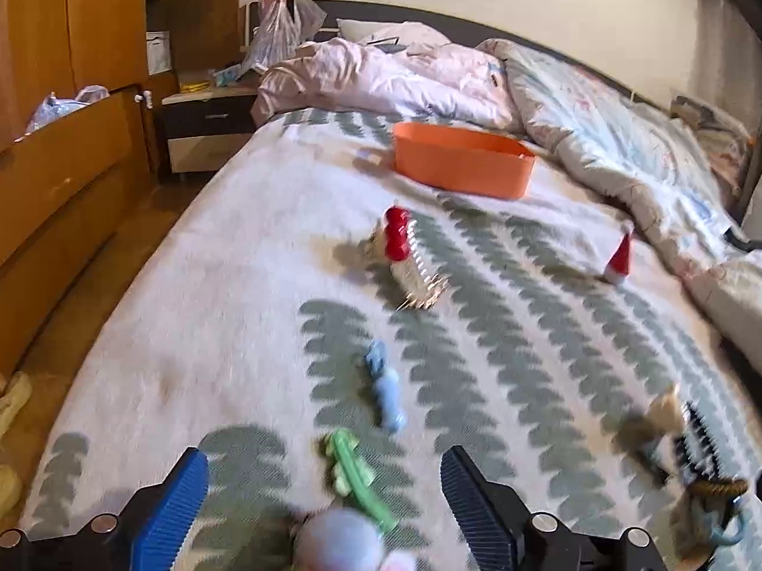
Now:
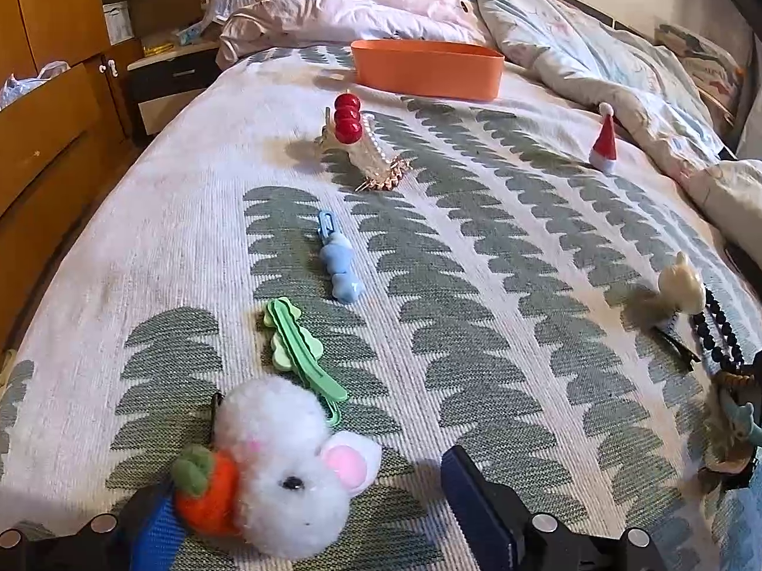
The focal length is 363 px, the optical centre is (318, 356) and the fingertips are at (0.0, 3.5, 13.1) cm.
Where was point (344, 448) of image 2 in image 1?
[394, 564]
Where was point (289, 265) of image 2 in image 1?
[343, 392]
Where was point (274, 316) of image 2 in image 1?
[334, 448]
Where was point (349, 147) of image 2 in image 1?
[394, 264]
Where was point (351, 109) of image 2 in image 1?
[400, 227]
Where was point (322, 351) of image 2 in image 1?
[372, 479]
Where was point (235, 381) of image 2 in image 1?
[303, 502]
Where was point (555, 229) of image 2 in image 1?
[566, 357]
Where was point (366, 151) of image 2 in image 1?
[410, 271]
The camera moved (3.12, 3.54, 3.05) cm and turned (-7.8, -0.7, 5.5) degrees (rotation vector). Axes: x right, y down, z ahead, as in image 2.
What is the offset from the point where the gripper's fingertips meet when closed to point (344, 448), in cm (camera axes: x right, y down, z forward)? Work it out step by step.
Same point in image 1: (394, 564)
Lens distortion: too large to triangulate
Estimated depth ≈ 10.2 cm
Right of the camera = (x − centre x) × depth ÷ focal length = (344 − 318) × 10.2 ÷ 363 = 0.7 cm
Down from the camera = (y − centre y) × depth ÷ focal length = (448 − 356) × 10.2 ÷ 363 = 2.6 cm
Offset = (right, down, depth) − fingertips = (0.7, 2.6, 10.2) − (0.0, 3.5, 13.1) = (0.7, -0.9, -2.9) cm
Would the fingertips close on that exact spot? maybe
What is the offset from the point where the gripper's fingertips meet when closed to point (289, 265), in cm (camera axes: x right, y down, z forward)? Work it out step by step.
Same point in image 1: (343, 392)
Lens distortion: small
Without the rotation = (343, 392) rotated by (7.8, 0.7, -5.5) degrees = (348, 340)
Shift in y = 340 − 265 = 75 px
Pixels from centre = 340 − 356 = -16 px
Depth = (focal length × move down − pixels from centre × move ahead) ÷ shift = (363 × 3.54 − (-16) × 3.05) ÷ 75 = (1285.02 − (-48.8)) ÷ 75 = 1333.82 ÷ 75 = 17.8 cm
Right of the camera = (x − centre x) × depth ÷ focal length = (289 − 318) × 17.8 ÷ 363 = -1.4 cm
Down from the camera = (y − centre y) × depth ÷ focal length = (265 − 356) × 17.8 ÷ 363 = -4.5 cm
Offset = (right, down, depth) − fingertips = (-1.4, -4.5, 17.8) − (0.0, 3.5, 13.1) = (-1.4, -8.0, 4.7) cm
Would the fingertips close on that exact spot? no
